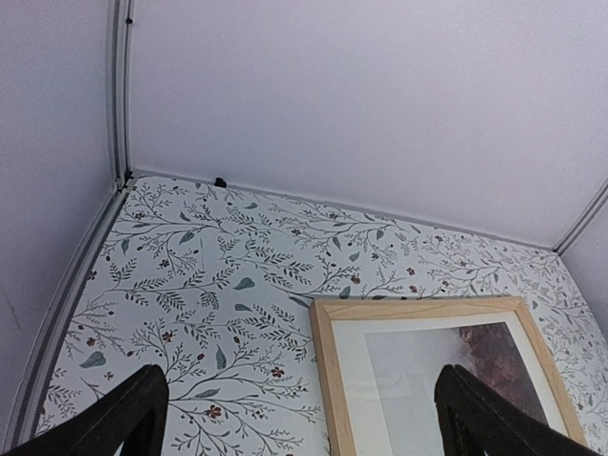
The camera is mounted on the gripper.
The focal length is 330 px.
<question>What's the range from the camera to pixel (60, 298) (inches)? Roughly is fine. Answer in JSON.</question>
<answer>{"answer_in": 14}</answer>
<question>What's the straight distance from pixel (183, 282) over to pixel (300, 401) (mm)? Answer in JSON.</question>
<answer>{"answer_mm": 218}</answer>
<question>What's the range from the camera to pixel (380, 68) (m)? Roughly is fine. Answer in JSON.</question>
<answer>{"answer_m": 0.47}</answer>
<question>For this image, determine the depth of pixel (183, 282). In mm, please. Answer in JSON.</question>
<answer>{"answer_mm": 417}</answer>
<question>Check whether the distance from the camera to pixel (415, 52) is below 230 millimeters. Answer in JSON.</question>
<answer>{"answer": false}</answer>
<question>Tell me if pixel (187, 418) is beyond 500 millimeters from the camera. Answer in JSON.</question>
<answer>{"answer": false}</answer>
